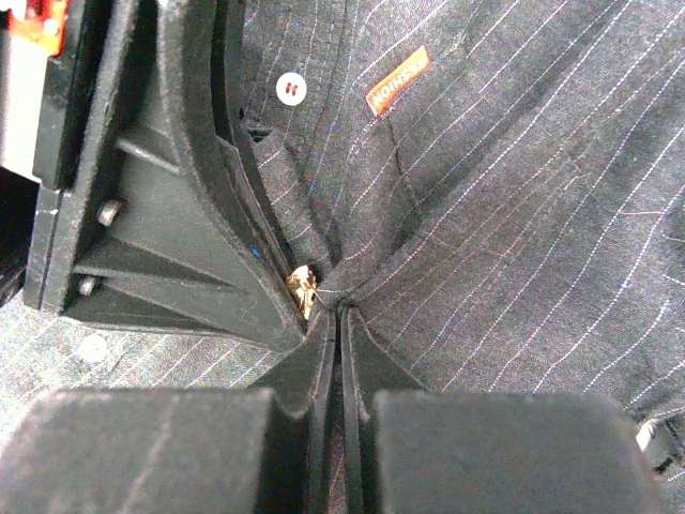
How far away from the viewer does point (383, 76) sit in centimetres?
13.3

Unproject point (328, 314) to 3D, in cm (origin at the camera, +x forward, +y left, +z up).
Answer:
(13.6, 0.5, -1.7)

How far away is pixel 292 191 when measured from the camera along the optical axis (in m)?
0.148

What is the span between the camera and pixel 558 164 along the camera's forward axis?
0.419 ft

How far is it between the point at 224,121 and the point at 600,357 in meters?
0.131

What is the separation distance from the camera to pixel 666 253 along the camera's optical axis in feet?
0.401

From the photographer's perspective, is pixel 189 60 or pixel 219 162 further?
pixel 219 162

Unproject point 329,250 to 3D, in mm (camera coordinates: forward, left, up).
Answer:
(150, 5, 4)

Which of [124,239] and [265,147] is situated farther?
[265,147]

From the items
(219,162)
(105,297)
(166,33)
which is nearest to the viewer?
(166,33)

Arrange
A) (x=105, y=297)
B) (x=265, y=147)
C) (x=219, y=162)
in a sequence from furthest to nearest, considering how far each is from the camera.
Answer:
1. (x=265, y=147)
2. (x=105, y=297)
3. (x=219, y=162)

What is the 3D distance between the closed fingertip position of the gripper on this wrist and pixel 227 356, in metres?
0.044

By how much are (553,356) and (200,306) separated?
113mm

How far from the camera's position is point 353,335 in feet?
0.372

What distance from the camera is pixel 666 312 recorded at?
12.3 centimetres

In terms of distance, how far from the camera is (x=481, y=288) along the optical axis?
137 mm

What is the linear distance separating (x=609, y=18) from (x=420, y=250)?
0.281ft

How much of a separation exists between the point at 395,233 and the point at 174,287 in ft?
0.231

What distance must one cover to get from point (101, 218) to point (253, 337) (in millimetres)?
58

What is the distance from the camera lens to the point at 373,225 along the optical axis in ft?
0.437

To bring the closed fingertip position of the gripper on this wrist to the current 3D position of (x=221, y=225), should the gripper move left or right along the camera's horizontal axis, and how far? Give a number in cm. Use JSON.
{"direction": "left", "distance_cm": 2.9}

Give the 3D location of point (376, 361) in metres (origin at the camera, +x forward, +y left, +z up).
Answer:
(0.095, -0.008, -0.022)

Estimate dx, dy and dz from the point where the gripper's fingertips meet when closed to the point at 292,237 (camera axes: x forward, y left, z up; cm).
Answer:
(0.0, 1.6, 2.8)

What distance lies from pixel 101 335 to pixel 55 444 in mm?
146

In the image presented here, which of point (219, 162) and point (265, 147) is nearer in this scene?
point (219, 162)

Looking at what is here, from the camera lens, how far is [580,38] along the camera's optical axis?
0.123 m
